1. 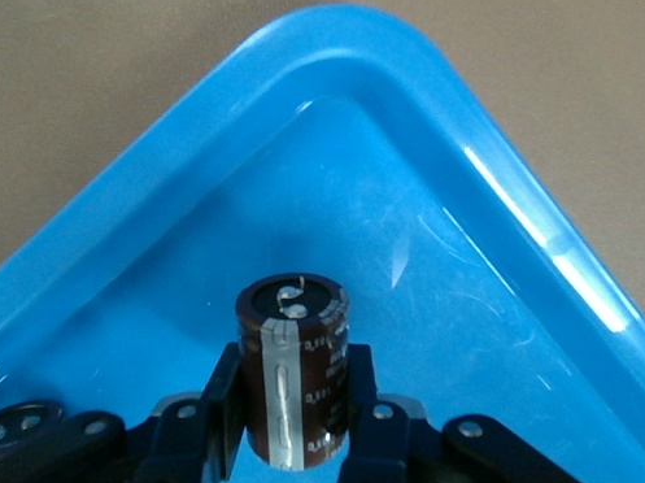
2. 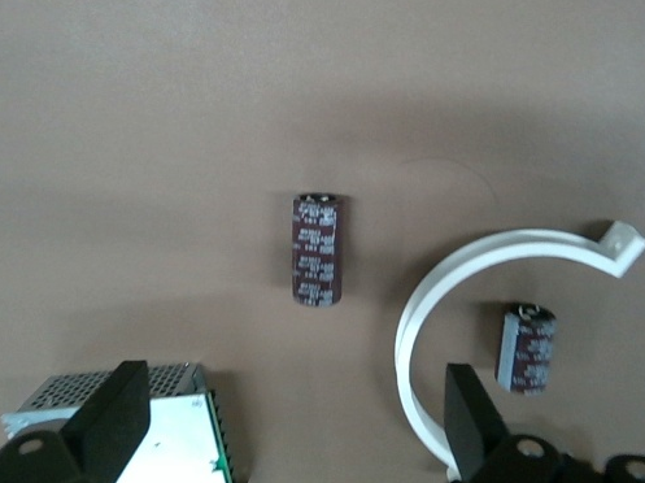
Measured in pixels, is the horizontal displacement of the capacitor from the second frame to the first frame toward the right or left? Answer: Left
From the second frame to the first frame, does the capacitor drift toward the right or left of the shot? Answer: Left
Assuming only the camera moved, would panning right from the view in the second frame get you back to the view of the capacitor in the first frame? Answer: Yes
